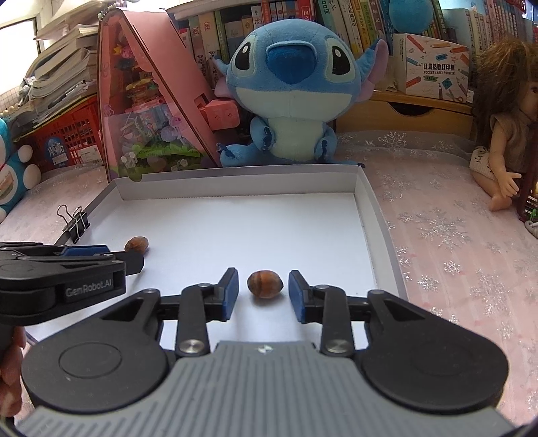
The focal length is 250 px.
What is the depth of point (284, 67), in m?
0.20
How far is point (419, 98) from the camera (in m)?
0.28
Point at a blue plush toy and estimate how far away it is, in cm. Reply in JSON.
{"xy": [292, 72], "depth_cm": 20.4}
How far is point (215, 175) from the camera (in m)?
0.26
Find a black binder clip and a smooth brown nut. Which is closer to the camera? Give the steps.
Black binder clip: pixel (77, 225), depth: about 21.3 cm
Smooth brown nut: pixel (264, 284), depth: about 15.7 cm
Depths: 15.7 < 21.3
Closer: smooth brown nut
